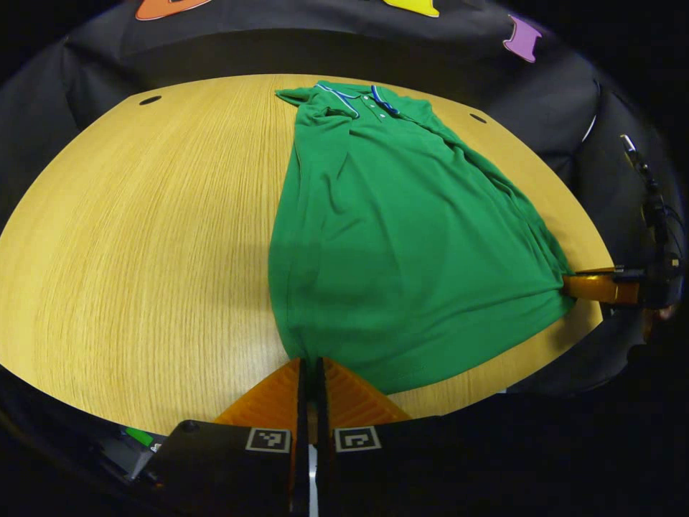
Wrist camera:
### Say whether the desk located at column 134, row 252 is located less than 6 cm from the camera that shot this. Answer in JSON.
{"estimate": false}

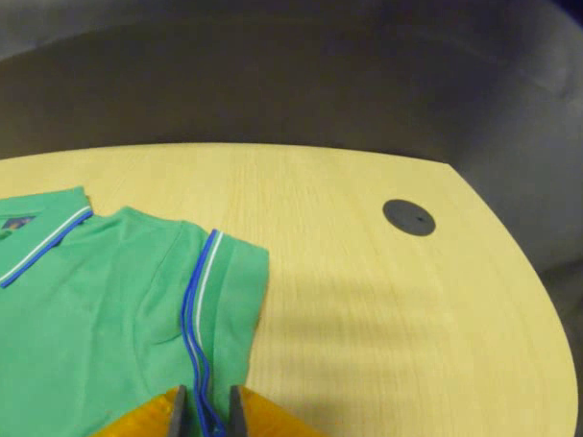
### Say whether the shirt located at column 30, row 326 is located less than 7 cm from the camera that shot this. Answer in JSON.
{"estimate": false}

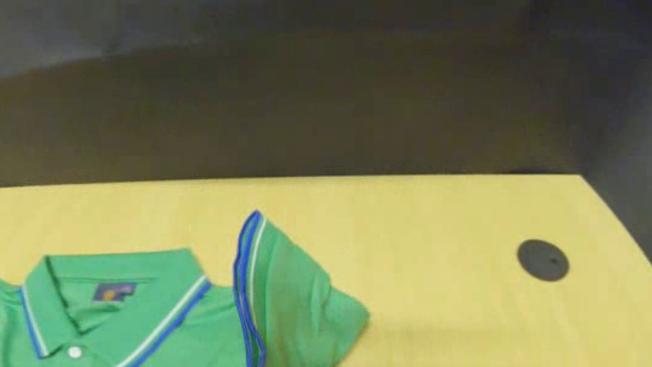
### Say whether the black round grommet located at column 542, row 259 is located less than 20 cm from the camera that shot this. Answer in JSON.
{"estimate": false}

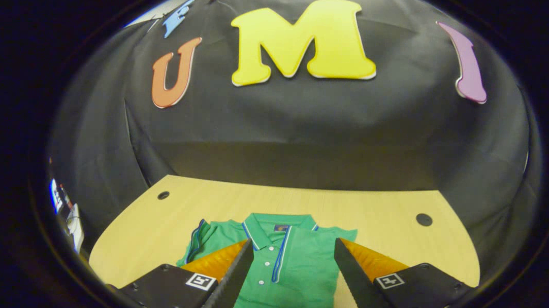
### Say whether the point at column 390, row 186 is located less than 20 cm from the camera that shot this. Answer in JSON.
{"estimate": false}

